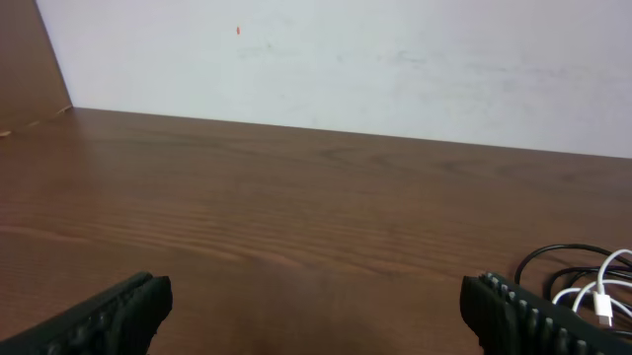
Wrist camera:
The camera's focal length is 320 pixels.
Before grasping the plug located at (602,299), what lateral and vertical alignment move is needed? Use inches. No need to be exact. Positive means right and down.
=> +9, +5
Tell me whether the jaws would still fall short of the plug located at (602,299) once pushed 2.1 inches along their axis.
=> yes
